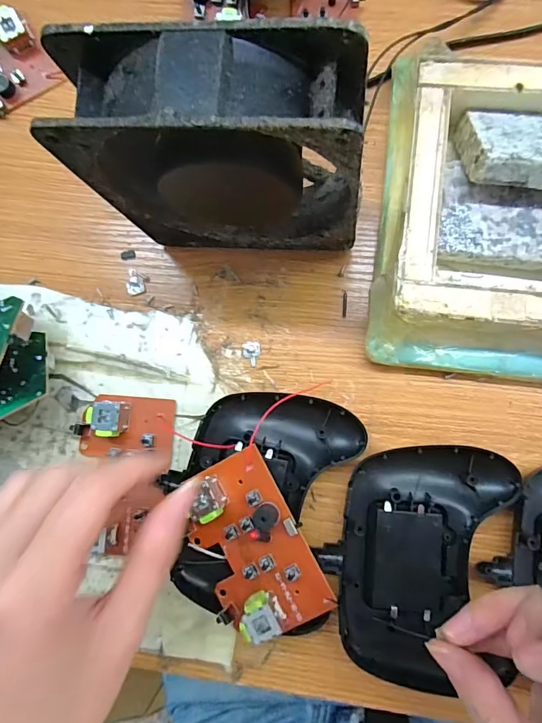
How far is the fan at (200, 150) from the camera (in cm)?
20.7
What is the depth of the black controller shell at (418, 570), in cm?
23.5
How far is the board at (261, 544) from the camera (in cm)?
22.3
